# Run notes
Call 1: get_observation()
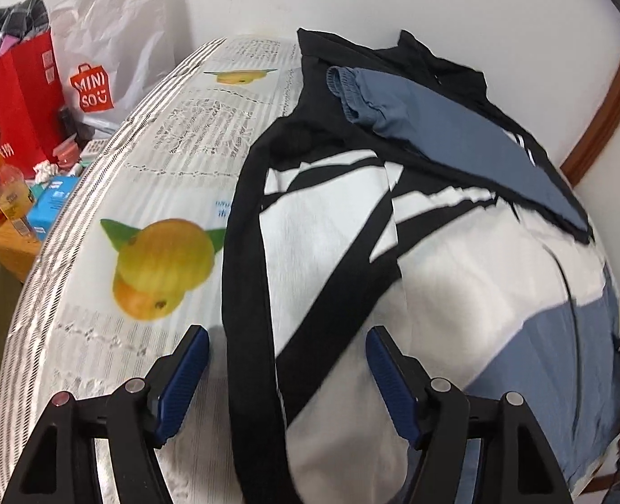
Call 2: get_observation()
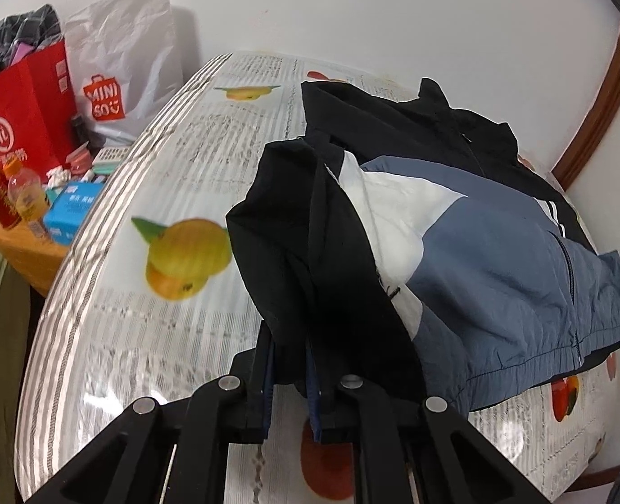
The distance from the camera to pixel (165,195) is 18.3 centimeters.
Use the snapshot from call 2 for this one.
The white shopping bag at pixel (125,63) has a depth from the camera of 29.6 centimeters.
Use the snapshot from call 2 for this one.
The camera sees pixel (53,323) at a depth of 10.9 centimeters.
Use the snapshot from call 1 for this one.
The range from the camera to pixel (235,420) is 9.6 centimeters.
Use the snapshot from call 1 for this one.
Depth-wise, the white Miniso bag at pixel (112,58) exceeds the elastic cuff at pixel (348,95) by 4.1 centimeters.
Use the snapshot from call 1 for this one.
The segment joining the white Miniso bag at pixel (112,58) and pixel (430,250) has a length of 48.8 centimeters.
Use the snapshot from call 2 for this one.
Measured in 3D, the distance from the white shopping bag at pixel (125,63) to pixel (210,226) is 38.8 centimeters.
